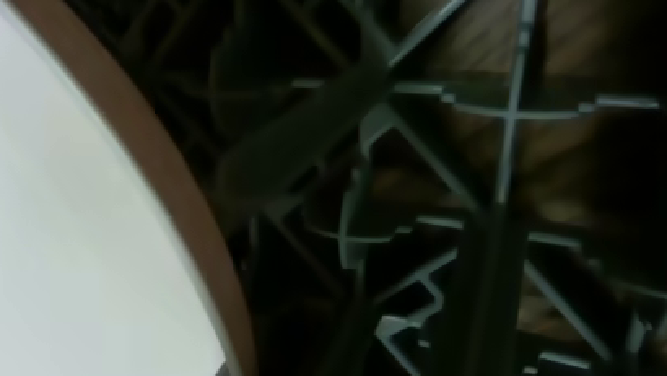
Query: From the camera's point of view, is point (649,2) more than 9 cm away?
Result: yes
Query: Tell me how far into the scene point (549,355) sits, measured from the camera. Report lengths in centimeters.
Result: 16.3 cm
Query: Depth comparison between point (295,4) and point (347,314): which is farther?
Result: point (347,314)
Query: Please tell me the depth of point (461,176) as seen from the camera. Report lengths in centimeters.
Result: 15.2 cm
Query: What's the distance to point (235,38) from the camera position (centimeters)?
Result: 15.1 cm
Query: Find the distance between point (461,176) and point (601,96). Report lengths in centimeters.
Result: 3.8 cm
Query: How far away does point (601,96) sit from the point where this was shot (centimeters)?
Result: 13.3 cm
